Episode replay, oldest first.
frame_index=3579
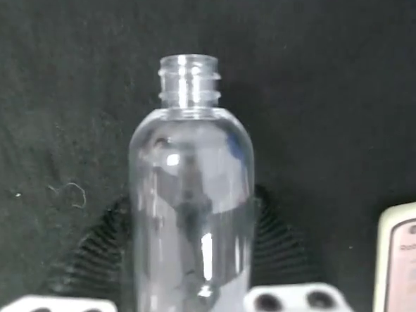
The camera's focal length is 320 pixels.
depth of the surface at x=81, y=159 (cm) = 13
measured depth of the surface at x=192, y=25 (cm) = 12
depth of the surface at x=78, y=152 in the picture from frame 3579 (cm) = 13
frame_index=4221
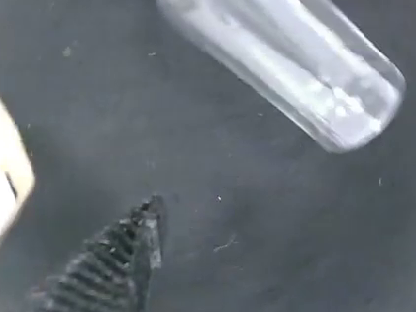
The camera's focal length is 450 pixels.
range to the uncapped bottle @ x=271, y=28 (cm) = 19
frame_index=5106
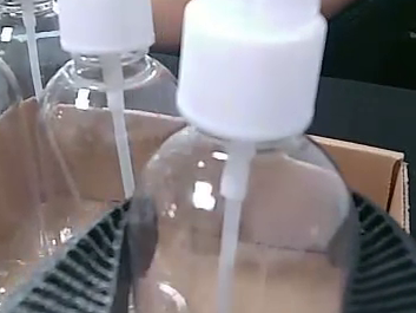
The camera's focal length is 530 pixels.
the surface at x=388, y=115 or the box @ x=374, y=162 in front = box @ x=374, y=162
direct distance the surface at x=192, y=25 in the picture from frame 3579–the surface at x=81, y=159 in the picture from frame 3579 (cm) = 7
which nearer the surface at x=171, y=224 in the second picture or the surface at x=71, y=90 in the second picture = surface at x=71, y=90 in the second picture
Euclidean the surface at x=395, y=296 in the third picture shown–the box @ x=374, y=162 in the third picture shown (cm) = 10
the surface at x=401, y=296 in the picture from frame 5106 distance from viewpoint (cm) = 9
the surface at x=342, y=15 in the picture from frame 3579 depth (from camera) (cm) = 12
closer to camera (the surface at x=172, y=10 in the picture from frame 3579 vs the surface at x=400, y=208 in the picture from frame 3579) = surface at x=172, y=10 in the picture from frame 3579
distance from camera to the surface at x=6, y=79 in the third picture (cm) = 16
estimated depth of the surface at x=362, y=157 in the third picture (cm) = 19
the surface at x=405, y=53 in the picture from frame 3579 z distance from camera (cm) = 13
